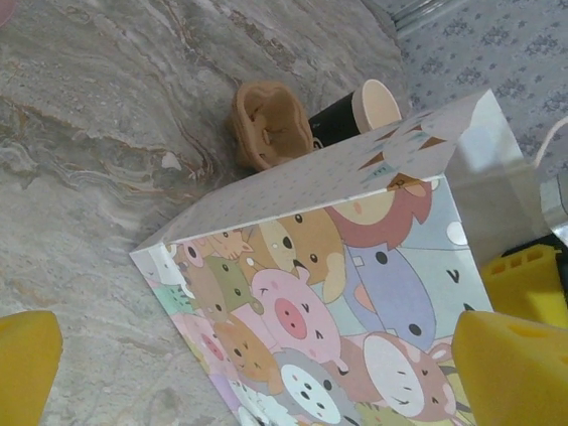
**Question:** If the image's left-right axis were kept as is, which side of the tan pulp carrier located at (271, 124) would the dark-walled paper cup located at (357, 114) be on: left or right?
**Answer:** right

**Question:** Which side of the tan pulp carrier located at (271, 124) would I tap, left or right as seen in the image, to move it farther from the dark-walled paper cup located at (357, 114)?
**Answer:** right

